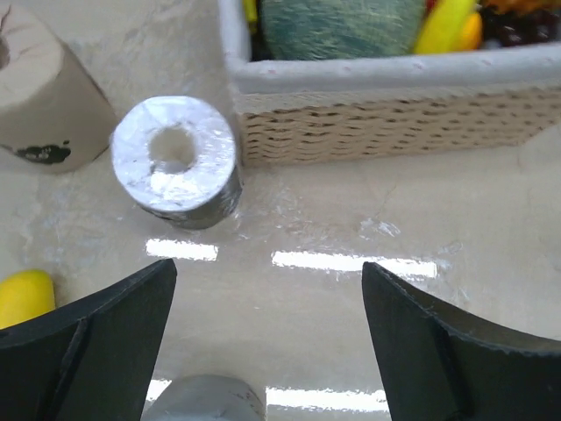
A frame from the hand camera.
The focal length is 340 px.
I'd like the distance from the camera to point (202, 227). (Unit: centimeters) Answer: 34.9
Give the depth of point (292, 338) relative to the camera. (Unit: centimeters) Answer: 34.6
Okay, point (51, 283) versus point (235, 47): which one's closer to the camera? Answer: point (235, 47)
